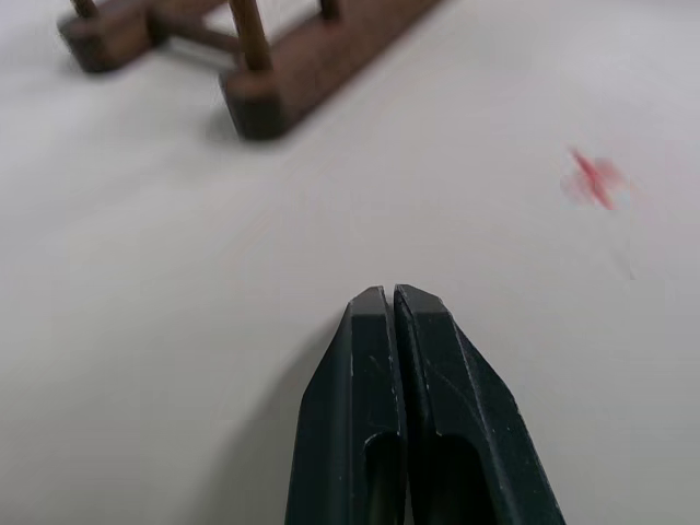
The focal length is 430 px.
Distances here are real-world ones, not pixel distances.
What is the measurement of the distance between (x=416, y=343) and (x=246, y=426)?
0.133 feet

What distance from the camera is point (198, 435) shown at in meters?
0.09

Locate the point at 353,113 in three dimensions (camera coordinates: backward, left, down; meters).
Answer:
(-0.151, -0.001, -0.053)

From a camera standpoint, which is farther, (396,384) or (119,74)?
(119,74)

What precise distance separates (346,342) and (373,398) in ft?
0.04

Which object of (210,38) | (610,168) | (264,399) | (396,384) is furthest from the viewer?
(210,38)

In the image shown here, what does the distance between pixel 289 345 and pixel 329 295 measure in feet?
0.05

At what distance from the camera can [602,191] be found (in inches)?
4.72

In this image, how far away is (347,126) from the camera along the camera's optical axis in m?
0.15

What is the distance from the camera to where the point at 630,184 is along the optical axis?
0.12 meters

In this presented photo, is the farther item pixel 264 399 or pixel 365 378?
pixel 264 399

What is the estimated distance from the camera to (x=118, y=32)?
17.5 centimetres

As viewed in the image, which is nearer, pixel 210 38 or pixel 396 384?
pixel 396 384

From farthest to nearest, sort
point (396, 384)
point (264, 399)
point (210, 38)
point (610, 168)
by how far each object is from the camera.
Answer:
point (210, 38) → point (610, 168) → point (264, 399) → point (396, 384)

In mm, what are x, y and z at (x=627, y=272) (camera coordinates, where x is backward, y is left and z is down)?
(-104, -68, 2)

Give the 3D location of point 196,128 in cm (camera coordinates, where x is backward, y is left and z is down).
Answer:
(-15.2, 5.4, -4.8)

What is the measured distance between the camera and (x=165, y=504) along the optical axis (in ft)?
0.26

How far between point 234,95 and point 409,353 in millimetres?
102

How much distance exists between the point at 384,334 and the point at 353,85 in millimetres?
116

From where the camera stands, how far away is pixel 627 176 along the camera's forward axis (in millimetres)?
122

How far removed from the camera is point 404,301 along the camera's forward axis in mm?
88

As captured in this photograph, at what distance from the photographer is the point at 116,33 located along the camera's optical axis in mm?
174

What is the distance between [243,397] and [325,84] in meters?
0.11
